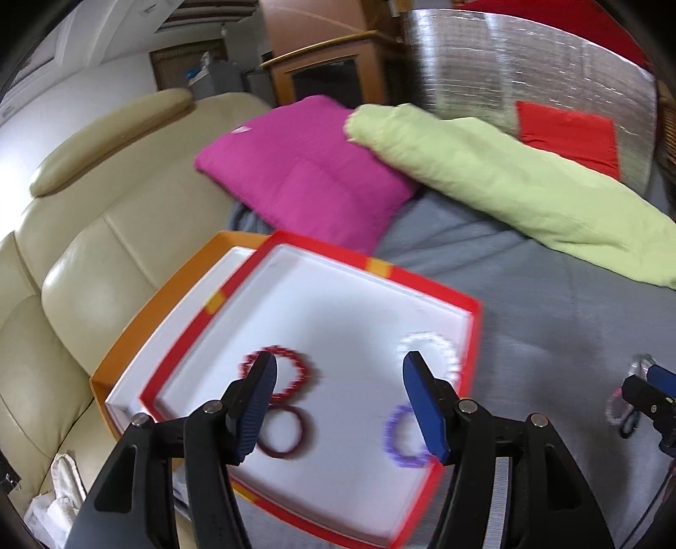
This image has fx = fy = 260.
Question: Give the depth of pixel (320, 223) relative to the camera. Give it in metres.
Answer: 0.368m.

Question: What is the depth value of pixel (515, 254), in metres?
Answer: 0.330m.

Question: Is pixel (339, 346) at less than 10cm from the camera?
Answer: No.

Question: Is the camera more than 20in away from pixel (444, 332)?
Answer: No.

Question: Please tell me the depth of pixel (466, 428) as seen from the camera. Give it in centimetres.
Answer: 6.6cm.

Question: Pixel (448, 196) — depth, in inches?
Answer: 15.1in.

